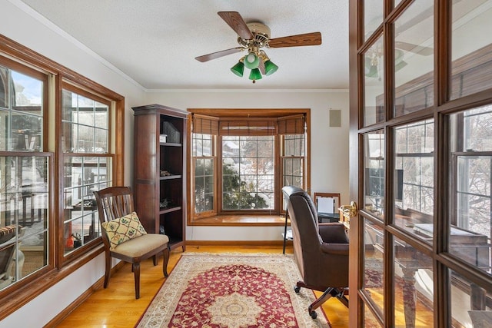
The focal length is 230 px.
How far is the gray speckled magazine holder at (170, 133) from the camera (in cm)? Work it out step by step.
Edge pixels: (169, 122), (169, 143)
True size ~ 29.9 cm
Size in the image = 143 - 122 = 21 px
Distance from the camera = focal length * true size / size in the image = 230 * 29.9 / 21 = 327.5 cm
